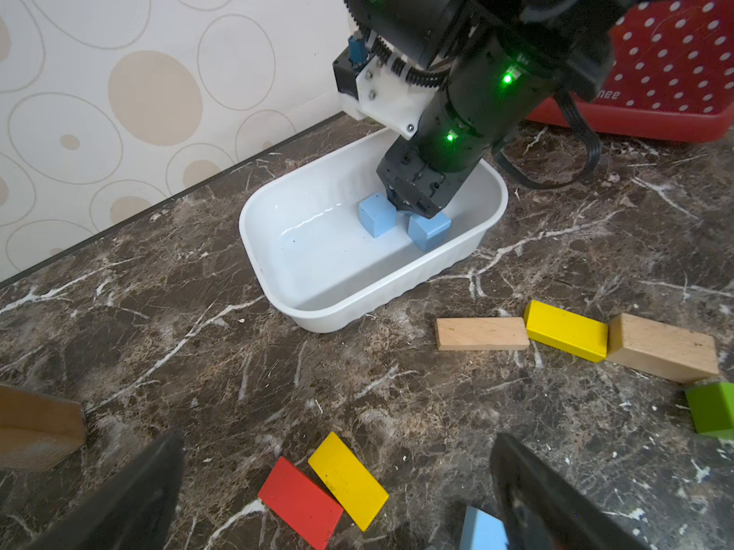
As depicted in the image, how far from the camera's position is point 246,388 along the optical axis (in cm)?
28.0

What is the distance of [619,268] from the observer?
328 mm

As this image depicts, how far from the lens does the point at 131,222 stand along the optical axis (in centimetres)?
39.2

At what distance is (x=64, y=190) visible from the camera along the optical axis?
0.360 metres

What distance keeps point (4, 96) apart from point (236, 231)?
259 millimetres

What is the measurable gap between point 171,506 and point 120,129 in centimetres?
44.2

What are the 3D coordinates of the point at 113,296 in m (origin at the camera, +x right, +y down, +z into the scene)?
(-0.299, 0.024, 0.336)

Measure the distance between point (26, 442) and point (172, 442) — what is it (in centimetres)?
25.5

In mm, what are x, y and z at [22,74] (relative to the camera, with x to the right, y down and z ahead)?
(-352, -192, 280)

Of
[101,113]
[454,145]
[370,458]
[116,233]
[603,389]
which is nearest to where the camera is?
[454,145]

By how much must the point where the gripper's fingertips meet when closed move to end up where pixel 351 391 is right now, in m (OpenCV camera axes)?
(-0.006, 0.048, 0.182)

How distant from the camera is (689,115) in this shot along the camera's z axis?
36.9cm

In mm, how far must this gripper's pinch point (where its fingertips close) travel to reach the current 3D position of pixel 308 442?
186

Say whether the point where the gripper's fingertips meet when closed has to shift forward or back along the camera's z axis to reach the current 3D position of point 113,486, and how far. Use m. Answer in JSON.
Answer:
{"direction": "back", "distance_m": 0.030}

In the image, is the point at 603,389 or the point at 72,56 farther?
the point at 72,56

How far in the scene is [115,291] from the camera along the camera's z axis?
0.338m

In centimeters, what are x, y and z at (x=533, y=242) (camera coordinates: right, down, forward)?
(17.5, -3.2, 34.7)

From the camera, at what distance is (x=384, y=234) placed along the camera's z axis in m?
0.357

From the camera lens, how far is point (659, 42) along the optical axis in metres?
0.333

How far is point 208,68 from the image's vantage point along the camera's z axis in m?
0.375

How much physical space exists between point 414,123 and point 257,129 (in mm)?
307

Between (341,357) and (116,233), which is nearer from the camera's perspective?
(341,357)

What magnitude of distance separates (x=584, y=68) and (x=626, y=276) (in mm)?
236

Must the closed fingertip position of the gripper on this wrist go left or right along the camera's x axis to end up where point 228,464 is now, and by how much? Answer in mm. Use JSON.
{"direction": "left", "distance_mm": 109}

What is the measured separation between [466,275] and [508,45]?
7.94 inches

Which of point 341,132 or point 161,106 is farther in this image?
point 341,132

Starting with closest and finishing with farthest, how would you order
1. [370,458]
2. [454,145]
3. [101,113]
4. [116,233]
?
[454,145] < [370,458] < [101,113] < [116,233]
